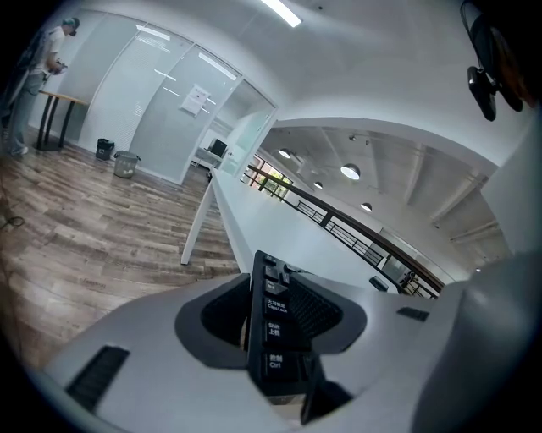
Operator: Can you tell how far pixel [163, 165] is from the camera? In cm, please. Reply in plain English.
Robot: Maybe 168 cm.
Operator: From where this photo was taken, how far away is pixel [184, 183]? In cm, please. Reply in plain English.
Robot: 209 cm from the camera.
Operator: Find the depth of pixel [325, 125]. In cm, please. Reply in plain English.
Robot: 166 cm.
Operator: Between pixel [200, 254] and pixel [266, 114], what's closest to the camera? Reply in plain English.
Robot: The closer one is pixel [200, 254].
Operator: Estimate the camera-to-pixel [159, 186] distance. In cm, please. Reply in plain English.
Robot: It's 146 cm away.
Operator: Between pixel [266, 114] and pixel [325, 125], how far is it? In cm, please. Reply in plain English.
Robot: They're about 133 cm apart.
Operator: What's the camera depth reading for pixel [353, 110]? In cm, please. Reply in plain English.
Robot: Looks like 121 cm.
